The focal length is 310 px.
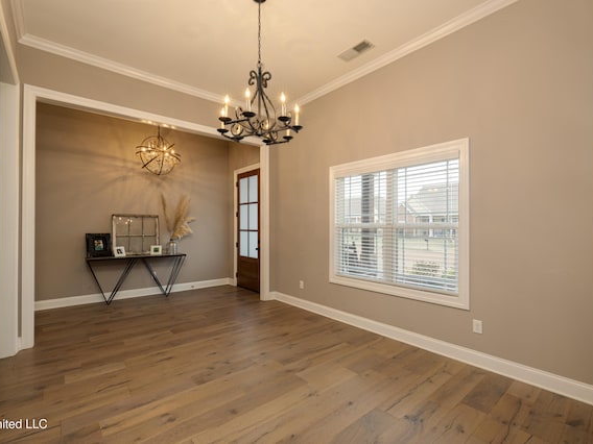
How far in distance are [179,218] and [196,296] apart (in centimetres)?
148

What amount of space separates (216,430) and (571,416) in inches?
92.6

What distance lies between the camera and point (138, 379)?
2.50 m

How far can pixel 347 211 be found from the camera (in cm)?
406

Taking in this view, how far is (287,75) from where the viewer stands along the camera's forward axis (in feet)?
13.1

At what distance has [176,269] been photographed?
5.73m

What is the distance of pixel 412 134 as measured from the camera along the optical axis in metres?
3.30

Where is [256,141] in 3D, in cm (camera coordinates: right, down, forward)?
(-65, -130, 490)

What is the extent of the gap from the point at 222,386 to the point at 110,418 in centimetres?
77

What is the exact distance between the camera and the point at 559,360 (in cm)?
238

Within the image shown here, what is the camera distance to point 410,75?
10.9ft

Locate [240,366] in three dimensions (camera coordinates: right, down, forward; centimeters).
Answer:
(-51, 130, 276)

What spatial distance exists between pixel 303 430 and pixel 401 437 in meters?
0.60

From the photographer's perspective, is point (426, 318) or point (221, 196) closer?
point (426, 318)

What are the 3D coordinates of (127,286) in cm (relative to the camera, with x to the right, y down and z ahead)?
(-291, 111, 524)

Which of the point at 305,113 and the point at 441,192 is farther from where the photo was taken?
the point at 305,113

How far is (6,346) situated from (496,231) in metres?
4.62

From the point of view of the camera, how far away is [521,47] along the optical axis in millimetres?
2573

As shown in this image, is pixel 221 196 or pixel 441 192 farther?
pixel 221 196

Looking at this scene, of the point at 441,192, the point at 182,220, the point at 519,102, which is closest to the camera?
the point at 519,102

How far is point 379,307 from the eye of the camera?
3.61 meters

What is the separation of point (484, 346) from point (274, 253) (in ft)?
10.5

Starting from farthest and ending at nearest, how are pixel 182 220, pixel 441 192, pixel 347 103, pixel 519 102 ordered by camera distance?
pixel 182 220 > pixel 347 103 > pixel 441 192 > pixel 519 102
